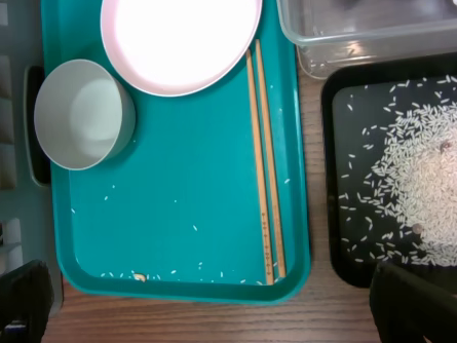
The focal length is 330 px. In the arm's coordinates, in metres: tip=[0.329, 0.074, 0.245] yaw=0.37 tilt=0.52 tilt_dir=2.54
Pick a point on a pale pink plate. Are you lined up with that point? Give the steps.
Pale pink plate: at (182, 17)
Spot straight below the gripper: (287, 190)
Gap right in the image ≈ -0.114 m
Gap up in the image ≈ 0.186 m
Image right, in the arm's axes = (cos(yaw), sin(yaw)) = (cos(0.37), sin(0.37)) = (0.932, 0.362)
Image up, in the arm's axes = (-sin(yaw), cos(yaw)) = (-0.362, 0.932)
Move = gap right × image right + gap up × image up = -0.114 × (0.932, 0.362) + 0.186 × (-0.362, 0.932) = (-0.174, 0.132) m
New position = tip + move = (0.329, 0.074) + (-0.174, 0.132) = (0.155, 0.206) m
Length of the move = √((-0.174)² + 0.132²) = 0.218 m
Lined up (within 0.02 m)? 0.218 ≥ 0.02, so no
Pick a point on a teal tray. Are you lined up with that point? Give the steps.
Teal tray: at (156, 211)
Spot straight below the gripper: (287, 190)
Gap right in the image ≈ -0.145 m
Gap up in the image ≈ -0.028 m
Image right, in the arm's axes = (cos(yaw), sin(yaw)) = (cos(0.37), sin(0.37)) = (0.932, 0.362)
Image up, in the arm's axes = (-sin(yaw), cos(yaw)) = (-0.362, 0.932)
Move = gap right × image right + gap up × image up = -0.145 × (0.932, 0.362) + (-0.028) × (-0.362, 0.932) = (-0.125, -0.079) m
New position = tip + move = (0.329, 0.074) + (-0.125, -0.079) = (0.204, -0.005) m
Length of the move = √((-0.125)² + (-0.079)²) = 0.148 m
Lined up (within 0.02 m)? 0.148 ≥ 0.02, so no
